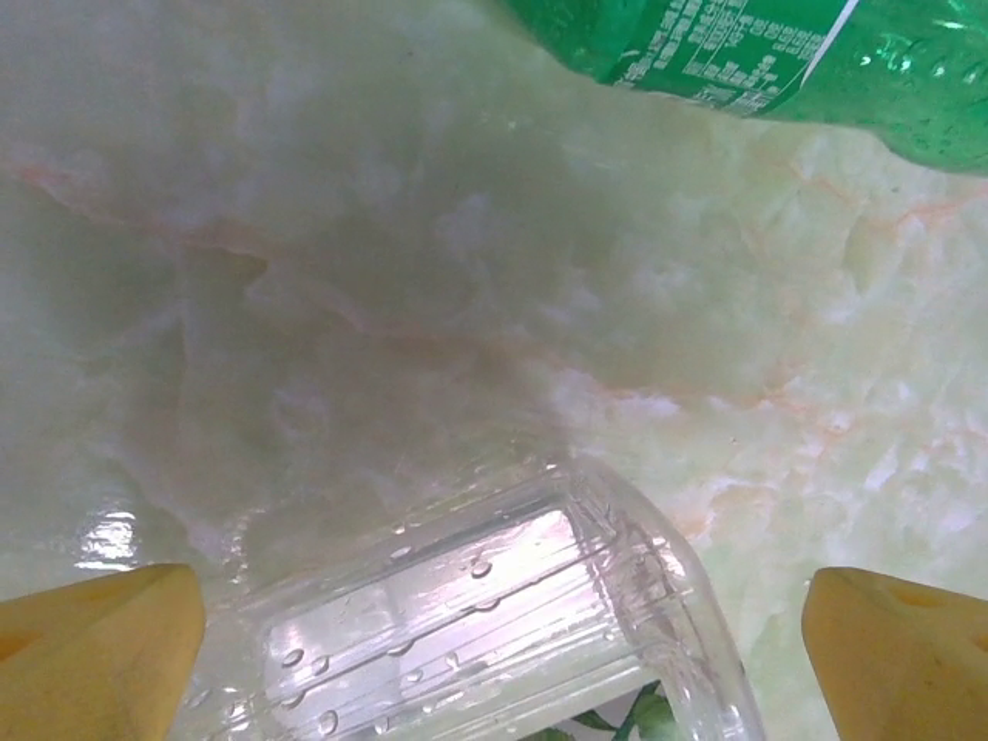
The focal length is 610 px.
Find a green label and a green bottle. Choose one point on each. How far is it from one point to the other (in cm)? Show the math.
Green label: pixel (732, 54), depth ≈ 9.8 cm
Green bottle: pixel (889, 68), depth ≈ 9.9 cm
Difference across the image ≈ 2.7 cm
Depth difference = 9.9 - 9.8 = 0.1 cm
Straight-line distance = sqrt(difference across the image^2 + depth difference^2) = sqrt(2.7^2 + 0.1^2) = 2.7 cm
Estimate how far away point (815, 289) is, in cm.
16.0
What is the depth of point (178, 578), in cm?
8.6
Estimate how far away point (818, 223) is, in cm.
15.7
